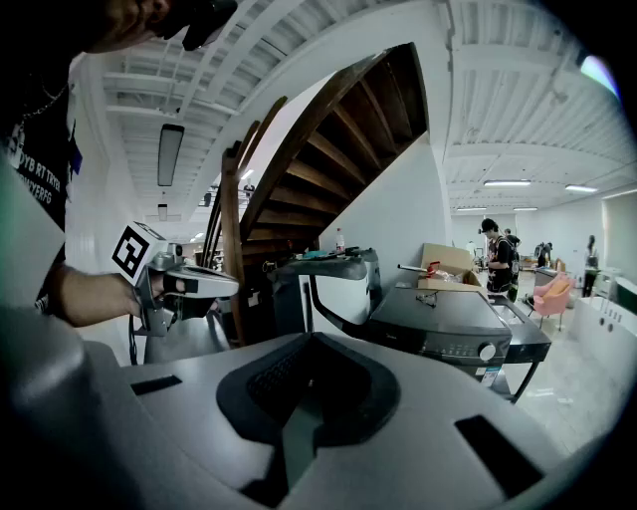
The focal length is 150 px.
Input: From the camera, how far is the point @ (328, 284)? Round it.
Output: ~89 centimetres.
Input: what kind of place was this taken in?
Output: It's a bright indoor workspace with white walls, a white ribbed ceiling and a shiny pale floor.
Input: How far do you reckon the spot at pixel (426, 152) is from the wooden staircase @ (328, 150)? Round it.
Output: ~140 centimetres.
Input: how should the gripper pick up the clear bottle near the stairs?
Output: Grip it gently around the body and keep it upright so it doesn't get crushed or tip over.
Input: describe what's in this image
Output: A fisheye view over a grey gripper shows a person's arm with a marker-tagged device at left, a wooden staircase in the middle, and a grey appliance with an open cardboard box, people and a pink chair at right.
